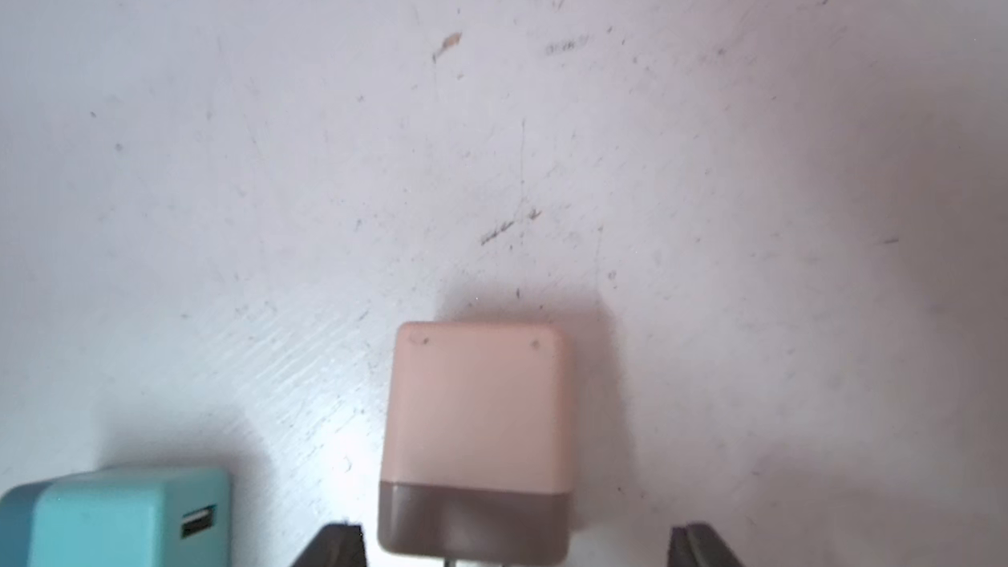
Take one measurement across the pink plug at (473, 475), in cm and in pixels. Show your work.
True size ≈ 4.0 cm
Endpoints: (381, 469), (574, 482)
Size in the image = √((574 − 381)² + (482 − 469)²) = 193 px
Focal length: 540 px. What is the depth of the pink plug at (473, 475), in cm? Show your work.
Distance from the camera = focal length × true size ÷ size in the image = 540 × 4.0 ÷ 193 = 11.2 cm
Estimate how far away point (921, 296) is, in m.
0.128
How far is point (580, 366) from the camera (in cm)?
13.6
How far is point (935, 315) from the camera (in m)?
0.127
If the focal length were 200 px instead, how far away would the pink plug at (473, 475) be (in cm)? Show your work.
Distance from the camera = focal length × true size ÷ size in the image = 200 × 4.0 ÷ 193 = 4.1 cm
